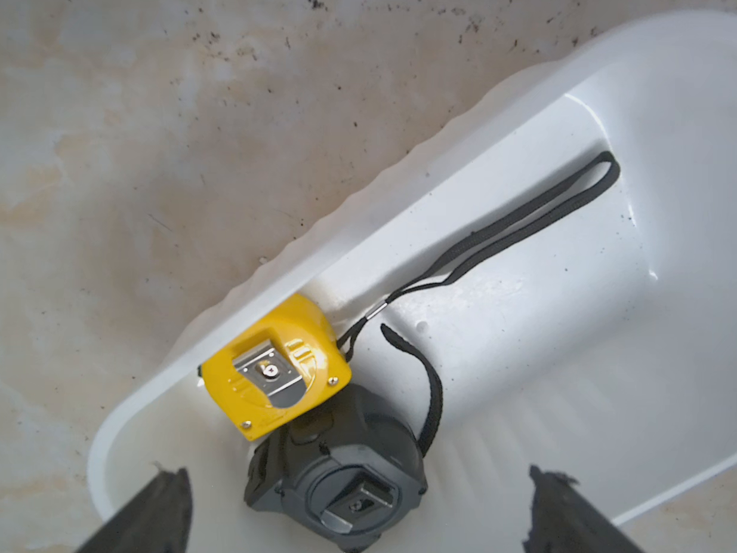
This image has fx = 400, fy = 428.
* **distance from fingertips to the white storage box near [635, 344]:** 16.9 centimeters
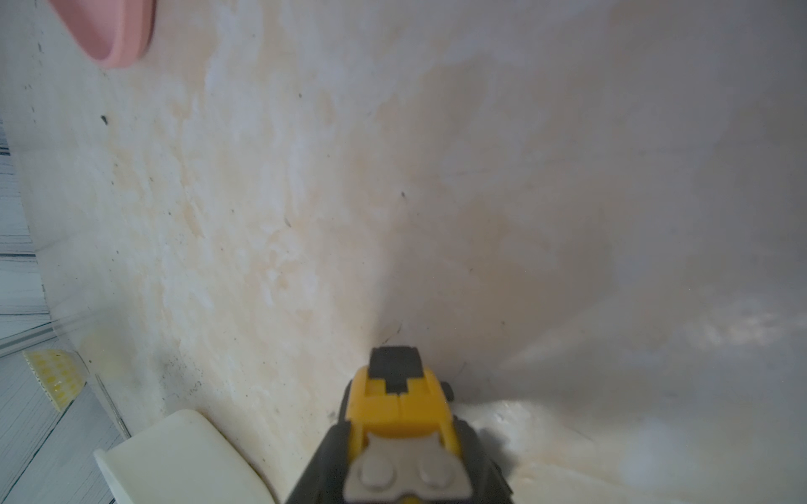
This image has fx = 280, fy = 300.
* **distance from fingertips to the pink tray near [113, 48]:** 18.7 centimeters
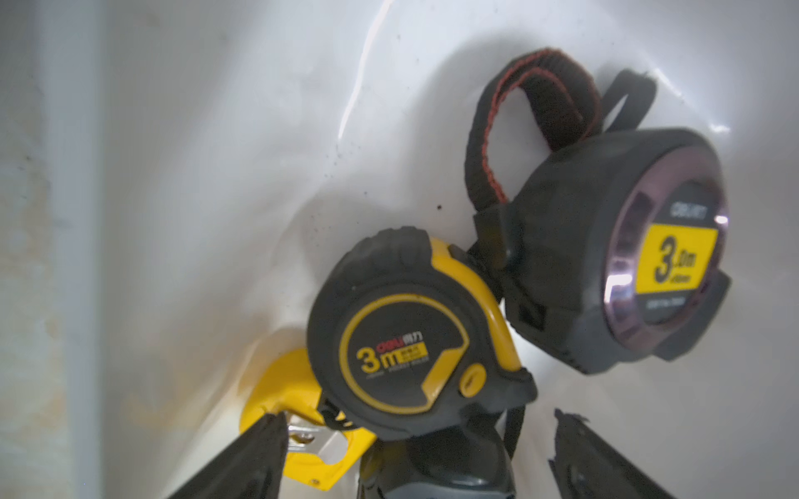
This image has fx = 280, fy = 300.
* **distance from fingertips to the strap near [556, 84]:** 10.7 centimeters
